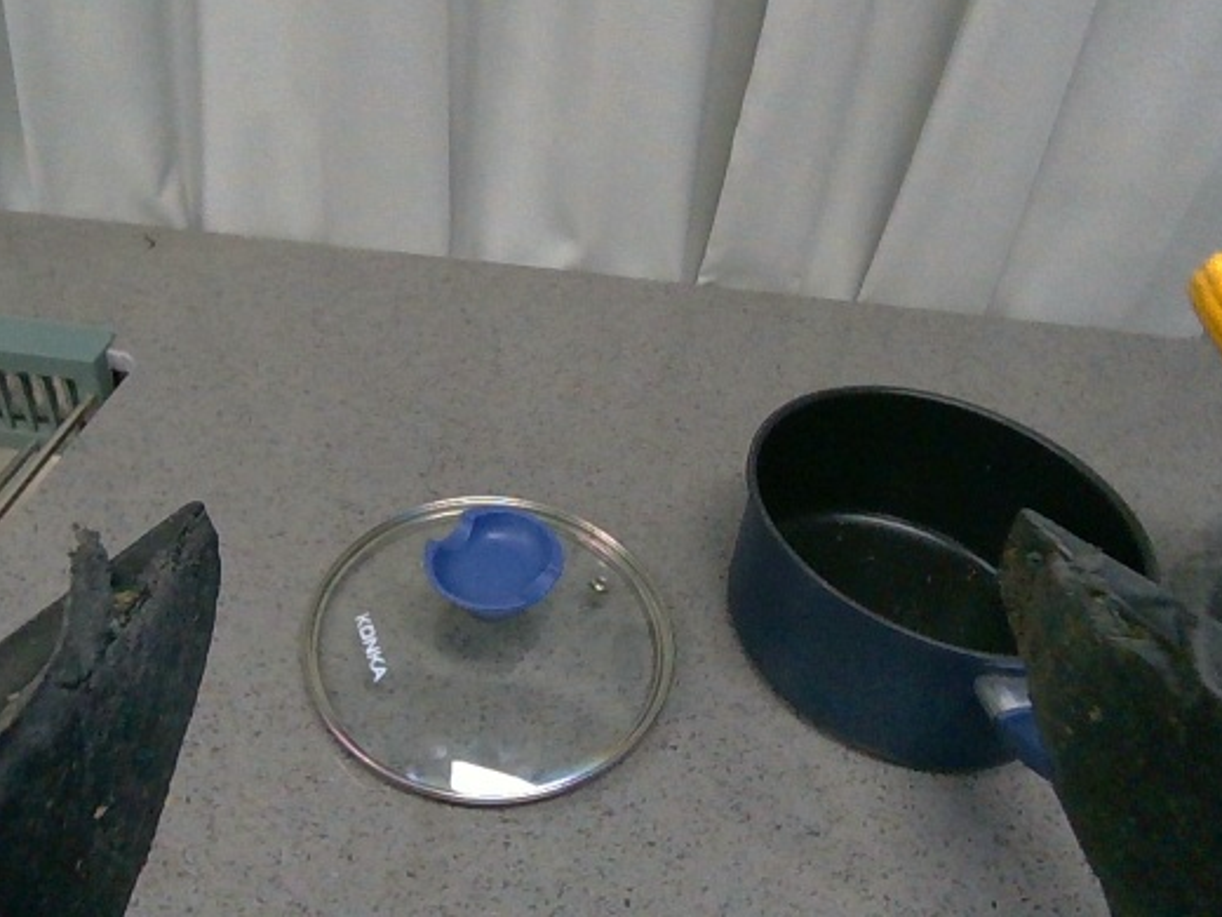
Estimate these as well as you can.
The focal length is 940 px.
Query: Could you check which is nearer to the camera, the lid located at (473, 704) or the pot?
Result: The lid
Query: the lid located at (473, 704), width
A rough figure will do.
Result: Approximately 0.17 metres
